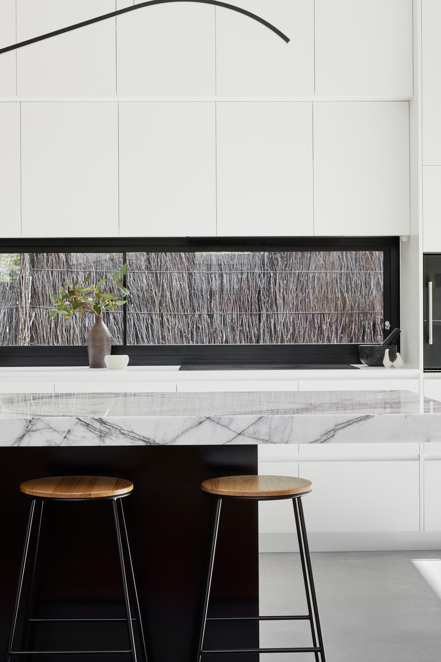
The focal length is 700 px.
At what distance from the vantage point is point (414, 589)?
3.40 m

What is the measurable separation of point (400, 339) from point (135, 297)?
1.75m

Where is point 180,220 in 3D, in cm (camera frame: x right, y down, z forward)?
(-24, -67, 426)

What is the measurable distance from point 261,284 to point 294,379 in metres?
0.90

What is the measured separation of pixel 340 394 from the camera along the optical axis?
2454 mm

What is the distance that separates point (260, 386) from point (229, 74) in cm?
184

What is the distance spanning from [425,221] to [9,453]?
277 centimetres

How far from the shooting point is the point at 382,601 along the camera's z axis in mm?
3250

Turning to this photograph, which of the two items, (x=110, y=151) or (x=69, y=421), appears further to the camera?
(x=110, y=151)

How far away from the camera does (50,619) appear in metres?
2.28

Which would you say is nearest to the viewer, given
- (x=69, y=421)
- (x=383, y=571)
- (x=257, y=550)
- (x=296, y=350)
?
(x=69, y=421)

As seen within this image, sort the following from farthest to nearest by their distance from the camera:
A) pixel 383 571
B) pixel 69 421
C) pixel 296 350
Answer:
pixel 296 350 → pixel 383 571 → pixel 69 421

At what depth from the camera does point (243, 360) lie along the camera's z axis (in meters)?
4.60

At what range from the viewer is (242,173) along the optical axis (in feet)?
13.9

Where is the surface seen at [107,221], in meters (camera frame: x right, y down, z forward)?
(-0.68, -0.66, 4.26)

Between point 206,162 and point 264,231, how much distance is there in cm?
54

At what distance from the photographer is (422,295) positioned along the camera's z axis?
162 inches

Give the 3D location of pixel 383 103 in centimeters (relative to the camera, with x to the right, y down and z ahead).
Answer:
(98, -137, 426)

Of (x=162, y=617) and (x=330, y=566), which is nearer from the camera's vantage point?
(x=162, y=617)

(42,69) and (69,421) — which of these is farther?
(42,69)

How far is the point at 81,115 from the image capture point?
4.25m

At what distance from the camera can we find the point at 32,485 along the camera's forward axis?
215cm

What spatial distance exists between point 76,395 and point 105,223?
1986mm
